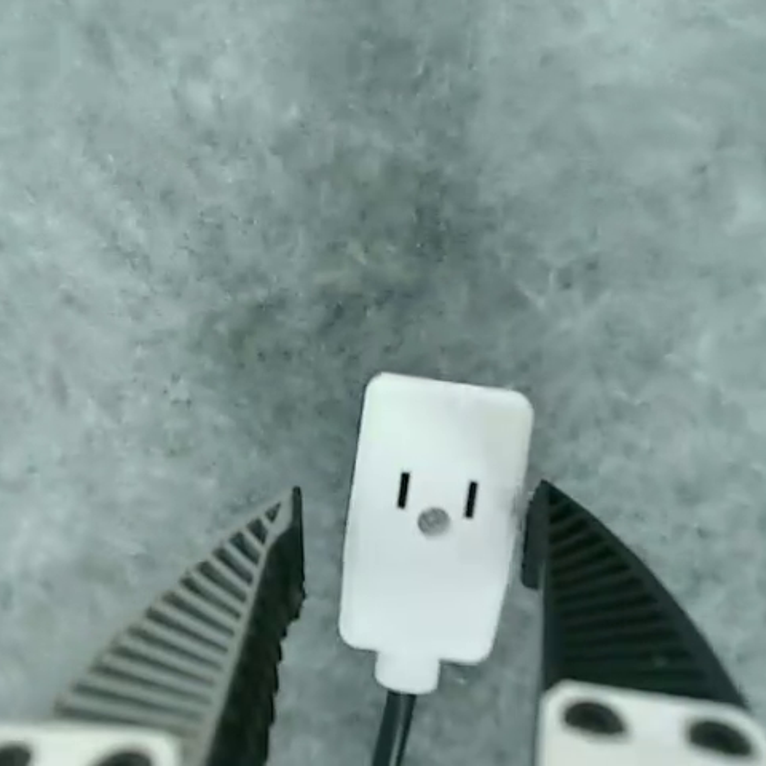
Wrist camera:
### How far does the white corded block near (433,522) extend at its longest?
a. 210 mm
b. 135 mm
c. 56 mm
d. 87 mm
c.

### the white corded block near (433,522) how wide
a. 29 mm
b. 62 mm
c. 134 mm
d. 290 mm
a.

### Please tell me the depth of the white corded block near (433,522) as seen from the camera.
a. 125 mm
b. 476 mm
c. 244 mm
a.

